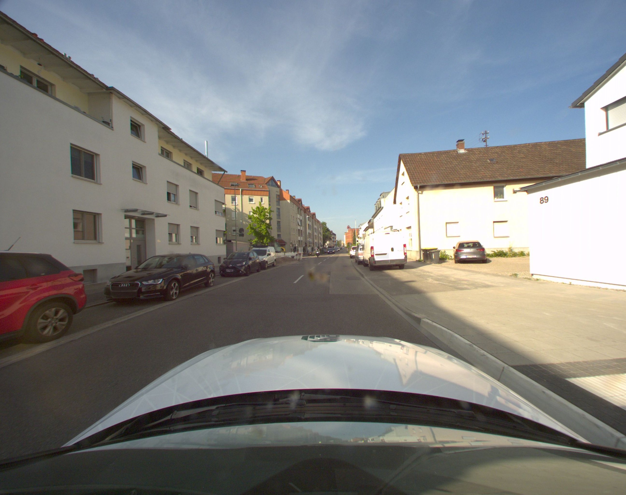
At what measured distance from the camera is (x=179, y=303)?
669 centimetres

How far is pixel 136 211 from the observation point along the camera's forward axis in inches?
473

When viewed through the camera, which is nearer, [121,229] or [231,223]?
[121,229]

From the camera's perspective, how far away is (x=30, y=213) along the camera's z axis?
837cm

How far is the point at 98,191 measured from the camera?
35.5 feet

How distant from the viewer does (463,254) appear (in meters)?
14.3

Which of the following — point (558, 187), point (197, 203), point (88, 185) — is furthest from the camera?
point (197, 203)

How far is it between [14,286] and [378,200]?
4430cm

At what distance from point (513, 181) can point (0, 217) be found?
27.7m

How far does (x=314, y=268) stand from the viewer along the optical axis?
1734cm

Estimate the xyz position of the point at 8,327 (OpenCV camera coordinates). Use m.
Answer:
(-4.62, 1.20, 3.50)

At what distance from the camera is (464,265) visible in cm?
1389

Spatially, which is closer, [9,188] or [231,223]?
[9,188]

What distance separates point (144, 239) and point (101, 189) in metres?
3.83

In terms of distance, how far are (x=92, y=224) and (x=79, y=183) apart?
6.01ft

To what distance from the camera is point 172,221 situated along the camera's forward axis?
15.7 metres

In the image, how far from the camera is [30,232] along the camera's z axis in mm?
8343

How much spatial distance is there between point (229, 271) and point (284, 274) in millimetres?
3045

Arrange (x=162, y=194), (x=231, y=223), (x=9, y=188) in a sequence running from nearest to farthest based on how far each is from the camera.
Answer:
1. (x=9, y=188)
2. (x=162, y=194)
3. (x=231, y=223)

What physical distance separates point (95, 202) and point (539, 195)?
1767cm

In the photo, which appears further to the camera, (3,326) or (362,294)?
(362,294)

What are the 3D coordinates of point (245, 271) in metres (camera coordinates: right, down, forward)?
(-4.11, 1.44, 13.34)

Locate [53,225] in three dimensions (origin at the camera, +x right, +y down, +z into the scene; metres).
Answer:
(-10.20, -0.80, 9.07)
